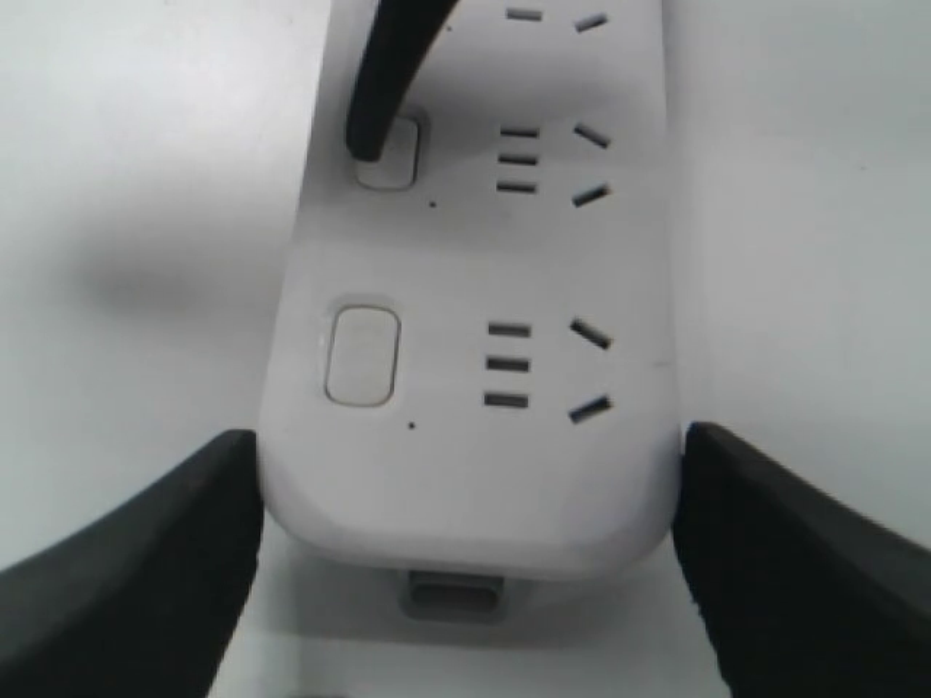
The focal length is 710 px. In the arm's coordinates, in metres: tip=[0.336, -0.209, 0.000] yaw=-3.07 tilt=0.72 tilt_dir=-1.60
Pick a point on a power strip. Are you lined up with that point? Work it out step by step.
Power strip: at (480, 479)
Going straight down, the gripper lands at: (472, 507)
Offset right in the image ≈ -0.001 m
Offset up in the image ≈ 0.002 m
Image right, in the arm's axes = (cos(yaw), sin(yaw)) = (cos(-3.07), sin(-3.07)) = (-0.997, -0.072)
Image up, in the arm's axes = (-sin(yaw), cos(yaw)) = (0.072, -0.997)
Move = offset right × image right + offset up × image up = -0.001 × (-0.997, -0.072) + 0.002 × (0.072, -0.997) = (0.001, -0.002) m
Goal = tip + move = (0.336, -0.209) + (0.001, -0.002) = (0.337, -0.211) m
Length of the move = √(0.001² + (-0.002)²) = 0.002 m
Lined up (within 0.02 m)? 0.002 < 0.02, so yes
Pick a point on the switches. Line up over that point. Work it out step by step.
Switches: at (392, 163)
Going straight down, the gripper lands at: (472, 507)
Offset right in the image ≈ -0.015 m
Offset up in the image ≈ 0.054 m
Image right, in the arm's axes = (cos(yaw), sin(yaw)) = (cos(-3.07), sin(-3.07)) = (-0.997, -0.072)
Image up, in the arm's axes = (-sin(yaw), cos(yaw)) = (0.072, -0.997)
Move = offset right × image right + offset up × image up = -0.015 × (-0.997, -0.072) + 0.054 × (0.072, -0.997) = (0.019, -0.053) m
Goal = tip + move = (0.336, -0.209) + (0.019, -0.053) = (0.355, -0.262) m
Length of the move = √(0.019² + (-0.053)²) = 0.056 m
Lined up before moving (within 0.02 m)? 0.056 ≥ 0.02, so no
